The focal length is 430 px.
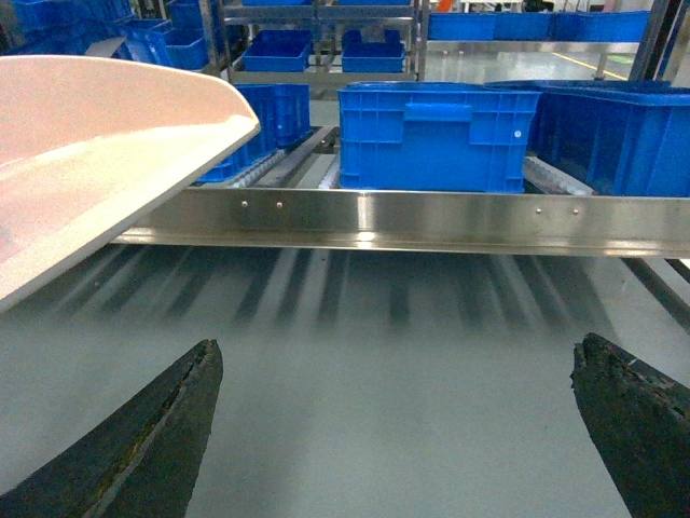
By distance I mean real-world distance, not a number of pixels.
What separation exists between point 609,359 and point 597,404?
1.1 cm

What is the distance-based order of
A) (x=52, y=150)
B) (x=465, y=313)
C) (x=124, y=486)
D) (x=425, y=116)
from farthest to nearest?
(x=465, y=313)
(x=425, y=116)
(x=52, y=150)
(x=124, y=486)

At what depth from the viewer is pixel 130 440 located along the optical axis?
0.226 feet

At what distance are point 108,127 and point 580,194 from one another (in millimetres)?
669

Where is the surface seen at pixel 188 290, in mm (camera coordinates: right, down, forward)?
(-473, 60, 1231)

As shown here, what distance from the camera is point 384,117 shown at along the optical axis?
69.9 cm

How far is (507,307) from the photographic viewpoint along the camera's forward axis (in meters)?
1.051

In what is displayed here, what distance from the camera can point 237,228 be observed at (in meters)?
0.758

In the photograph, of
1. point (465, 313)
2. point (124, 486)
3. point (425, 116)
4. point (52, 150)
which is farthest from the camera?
point (465, 313)

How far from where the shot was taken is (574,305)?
0.966m

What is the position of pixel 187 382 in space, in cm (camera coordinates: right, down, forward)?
(-3.2, 2.2, 8.3)

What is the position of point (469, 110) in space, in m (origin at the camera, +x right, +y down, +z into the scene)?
(0.184, -0.255, 0.693)

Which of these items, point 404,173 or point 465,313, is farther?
point 465,313

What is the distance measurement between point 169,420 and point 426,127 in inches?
26.97

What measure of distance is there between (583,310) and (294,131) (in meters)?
0.831

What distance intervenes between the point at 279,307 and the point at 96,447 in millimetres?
1079

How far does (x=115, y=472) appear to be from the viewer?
64 millimetres

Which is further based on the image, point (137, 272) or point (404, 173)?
point (137, 272)

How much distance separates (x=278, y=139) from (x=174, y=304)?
52.0 cm

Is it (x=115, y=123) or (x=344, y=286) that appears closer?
(x=115, y=123)

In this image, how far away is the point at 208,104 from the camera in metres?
0.310

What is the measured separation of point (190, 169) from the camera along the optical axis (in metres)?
0.252

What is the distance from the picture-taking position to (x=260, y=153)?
0.988 meters
